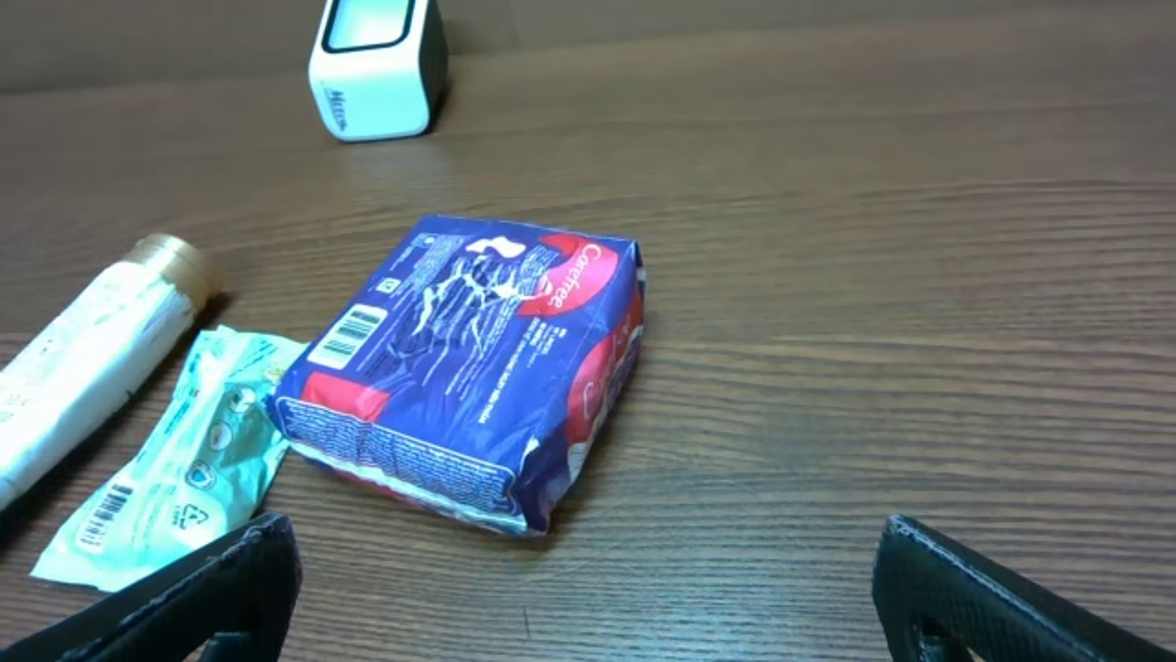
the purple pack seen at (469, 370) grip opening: 11.9cm.
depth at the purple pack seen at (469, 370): 22.2cm.
